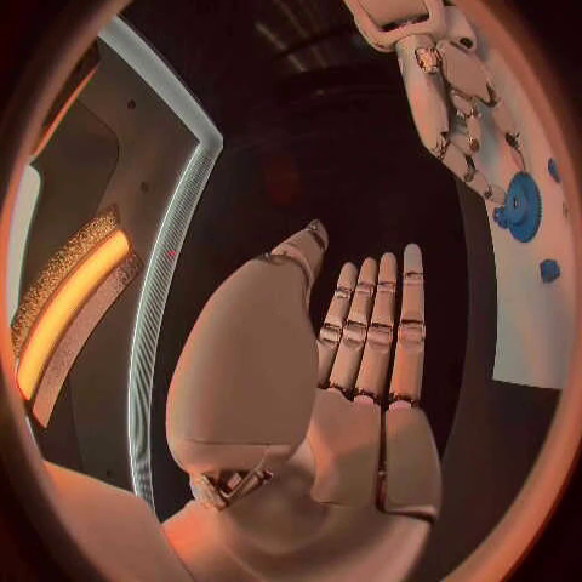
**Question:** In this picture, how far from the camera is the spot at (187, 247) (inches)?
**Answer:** 44.9

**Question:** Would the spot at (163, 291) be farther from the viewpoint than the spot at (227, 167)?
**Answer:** no

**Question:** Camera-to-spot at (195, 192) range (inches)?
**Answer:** 49.6

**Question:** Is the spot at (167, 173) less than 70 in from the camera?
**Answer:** yes

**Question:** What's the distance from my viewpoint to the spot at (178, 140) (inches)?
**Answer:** 42.4

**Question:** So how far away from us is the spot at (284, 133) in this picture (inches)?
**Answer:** 41.8

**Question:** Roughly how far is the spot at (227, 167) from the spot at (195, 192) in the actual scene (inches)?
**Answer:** 13.4

